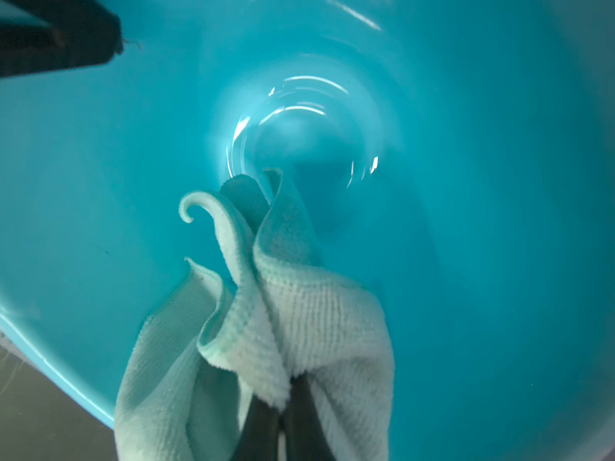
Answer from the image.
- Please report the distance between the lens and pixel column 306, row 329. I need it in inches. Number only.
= 3.5
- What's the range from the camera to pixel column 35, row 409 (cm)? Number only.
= 27.4
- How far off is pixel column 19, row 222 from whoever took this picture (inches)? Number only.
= 4.0
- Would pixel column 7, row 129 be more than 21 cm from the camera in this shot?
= no
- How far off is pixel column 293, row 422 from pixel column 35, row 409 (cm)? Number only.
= 40.9
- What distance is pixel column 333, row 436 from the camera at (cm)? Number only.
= 7.6
